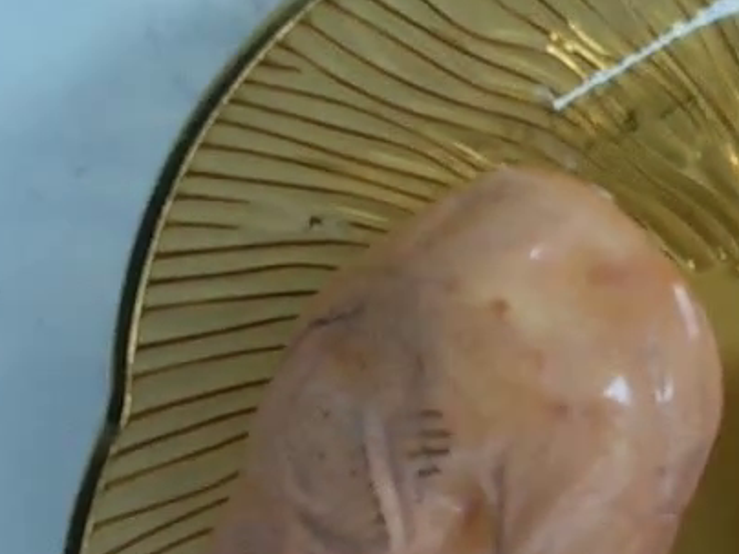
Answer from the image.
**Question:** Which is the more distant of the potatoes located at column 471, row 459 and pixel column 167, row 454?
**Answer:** pixel column 167, row 454

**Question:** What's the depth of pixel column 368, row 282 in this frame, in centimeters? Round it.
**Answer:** approximately 21 centimeters

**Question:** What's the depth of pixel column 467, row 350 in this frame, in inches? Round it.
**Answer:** approximately 8 inches

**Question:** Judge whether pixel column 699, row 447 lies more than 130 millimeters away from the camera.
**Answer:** yep

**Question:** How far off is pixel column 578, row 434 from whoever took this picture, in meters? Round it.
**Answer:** approximately 0.20 meters

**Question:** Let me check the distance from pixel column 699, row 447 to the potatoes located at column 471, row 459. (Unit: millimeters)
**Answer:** approximately 34 millimeters

